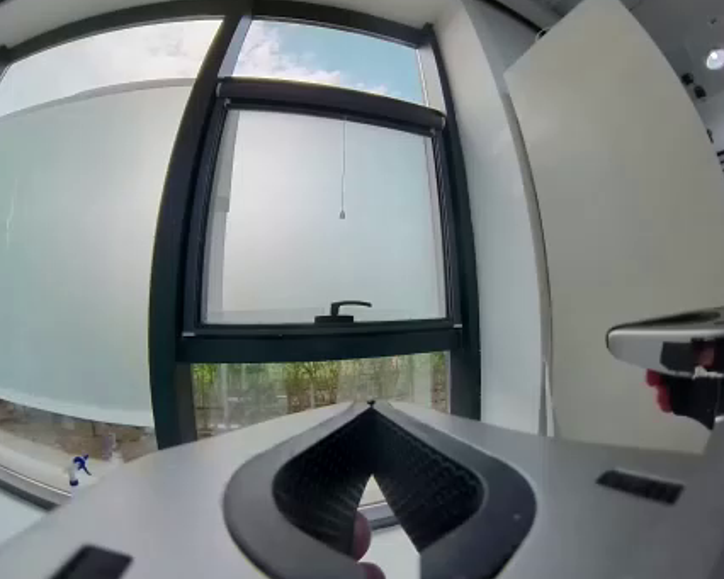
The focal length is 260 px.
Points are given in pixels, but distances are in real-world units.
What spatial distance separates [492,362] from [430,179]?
0.712m

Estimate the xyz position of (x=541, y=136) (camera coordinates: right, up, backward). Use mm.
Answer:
(471, 403, -529)

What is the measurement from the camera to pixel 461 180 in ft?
2.837

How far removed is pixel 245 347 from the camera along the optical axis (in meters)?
0.667

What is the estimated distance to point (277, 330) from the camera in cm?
69.9

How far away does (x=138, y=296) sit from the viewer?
2.074 ft

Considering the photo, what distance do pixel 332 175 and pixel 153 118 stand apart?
0.689 meters

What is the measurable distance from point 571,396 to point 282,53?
1.546 metres

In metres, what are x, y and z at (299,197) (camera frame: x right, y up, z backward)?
(-0.206, 0.303, -0.809)

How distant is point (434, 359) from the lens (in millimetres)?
941

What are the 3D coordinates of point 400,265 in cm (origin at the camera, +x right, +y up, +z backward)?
(13.5, 8.4, -89.3)

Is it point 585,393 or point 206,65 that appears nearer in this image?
point 585,393

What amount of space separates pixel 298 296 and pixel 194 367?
39.0cm

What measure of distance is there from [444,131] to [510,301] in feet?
2.329

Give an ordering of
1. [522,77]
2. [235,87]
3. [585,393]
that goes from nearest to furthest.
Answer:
[585,393], [522,77], [235,87]

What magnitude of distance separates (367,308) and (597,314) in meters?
0.635

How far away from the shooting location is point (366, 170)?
0.887 metres

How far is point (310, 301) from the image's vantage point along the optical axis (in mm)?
795

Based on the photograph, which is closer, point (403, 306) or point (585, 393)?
point (585, 393)

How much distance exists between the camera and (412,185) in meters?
0.937

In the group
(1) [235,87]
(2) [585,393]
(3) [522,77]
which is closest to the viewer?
(2) [585,393]

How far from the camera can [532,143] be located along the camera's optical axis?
560 millimetres
